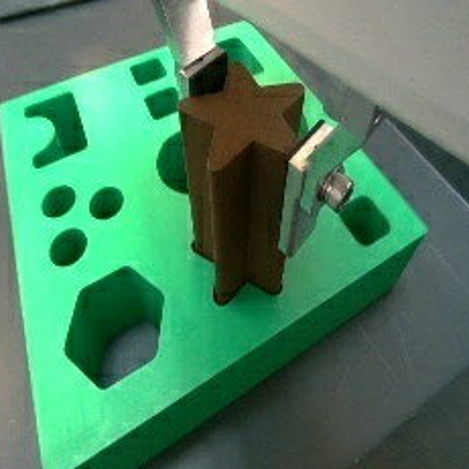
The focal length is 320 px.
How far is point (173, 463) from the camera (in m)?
0.181
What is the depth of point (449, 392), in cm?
19.4
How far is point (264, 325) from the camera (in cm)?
16.4
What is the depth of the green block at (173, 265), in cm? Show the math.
Physical span ≈ 23.9 cm
Opposite edges: (47, 87), (256, 383)
Apparent span = √((256 - 47)² + (383 - 87)²) = 362 px
Distance = focal length × physical span / apparent span = 320 × 23.9 / 362 = 21.1 cm
